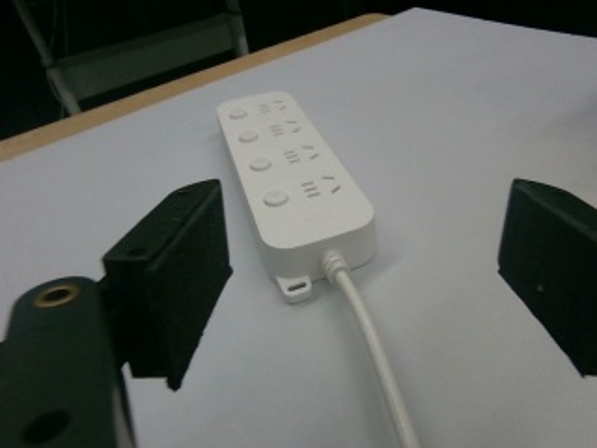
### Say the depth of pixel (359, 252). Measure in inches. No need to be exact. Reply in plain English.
Pixel (359, 252) appears at a camera distance of 9 inches.

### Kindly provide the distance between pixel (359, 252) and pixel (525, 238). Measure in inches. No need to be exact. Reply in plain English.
A straight line from pixel (359, 252) to pixel (525, 238) would be 6 inches long.

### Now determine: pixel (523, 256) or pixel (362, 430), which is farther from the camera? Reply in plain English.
Between pixel (362, 430) and pixel (523, 256), the one that lies farther from the camera is pixel (362, 430).

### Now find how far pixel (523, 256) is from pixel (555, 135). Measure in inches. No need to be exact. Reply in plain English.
Taking depth into account, pixel (555, 135) and pixel (523, 256) are 12 inches apart.

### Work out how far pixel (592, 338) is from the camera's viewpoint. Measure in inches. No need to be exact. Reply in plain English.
The image puts pixel (592, 338) at a depth of 3 inches.

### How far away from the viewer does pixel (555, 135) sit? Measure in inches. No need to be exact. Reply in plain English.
In this image, the depth of pixel (555, 135) is roughly 13 inches.

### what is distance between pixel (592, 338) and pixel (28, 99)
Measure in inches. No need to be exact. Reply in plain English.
A straight line from pixel (592, 338) to pixel (28, 99) would be 75 inches long.

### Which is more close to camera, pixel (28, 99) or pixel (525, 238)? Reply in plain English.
Between pixel (28, 99) and pixel (525, 238), the one closer to the camera is pixel (525, 238).

